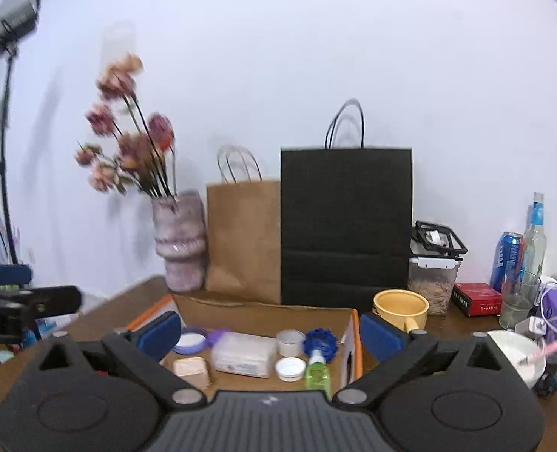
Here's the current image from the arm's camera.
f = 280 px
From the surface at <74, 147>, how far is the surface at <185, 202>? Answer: Roughly 70.5 cm
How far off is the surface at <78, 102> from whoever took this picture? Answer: Roughly 83.8 cm
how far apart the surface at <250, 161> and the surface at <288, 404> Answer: Roughly 65.2 cm
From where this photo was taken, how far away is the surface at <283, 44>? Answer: Roughly 58.5 cm
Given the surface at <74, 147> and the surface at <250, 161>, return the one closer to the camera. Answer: The surface at <250, 161>
